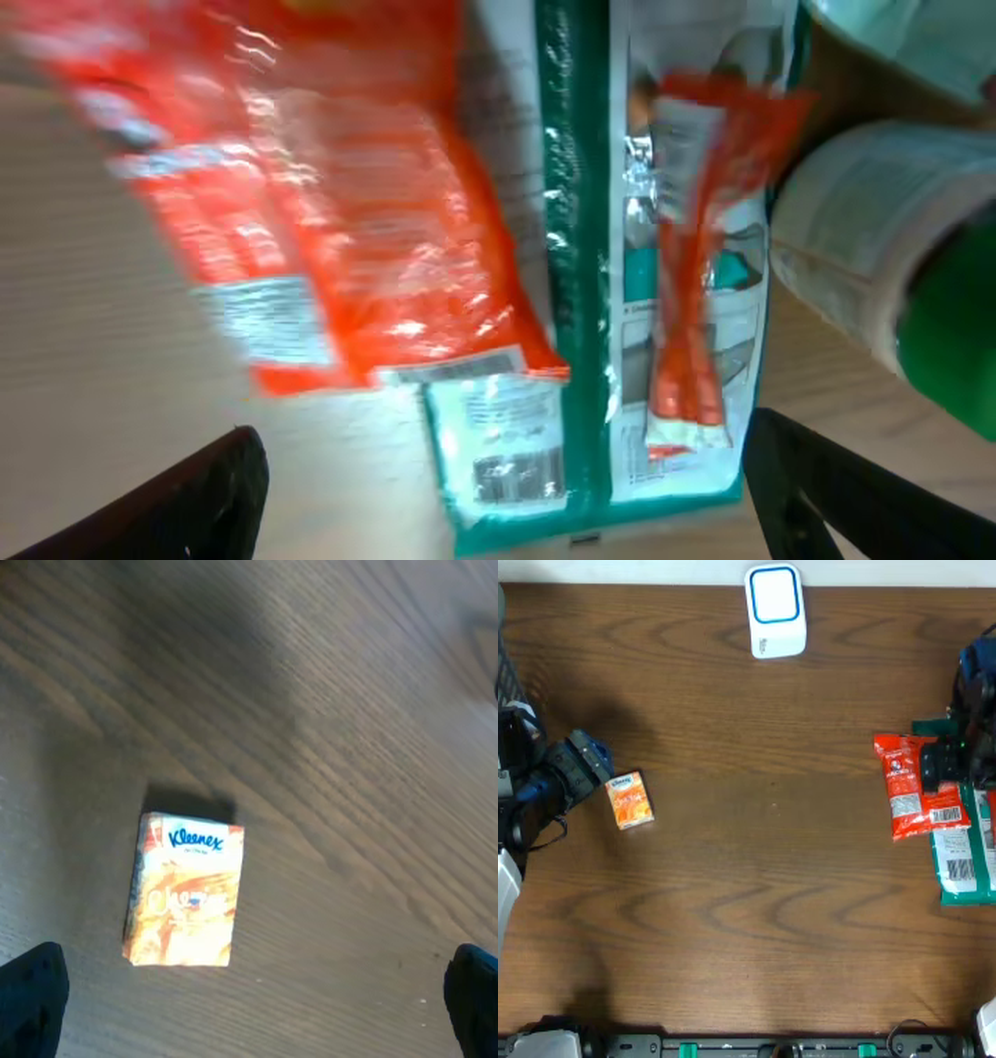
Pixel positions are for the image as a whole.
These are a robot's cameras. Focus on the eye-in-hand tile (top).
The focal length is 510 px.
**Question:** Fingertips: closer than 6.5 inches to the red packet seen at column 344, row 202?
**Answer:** yes

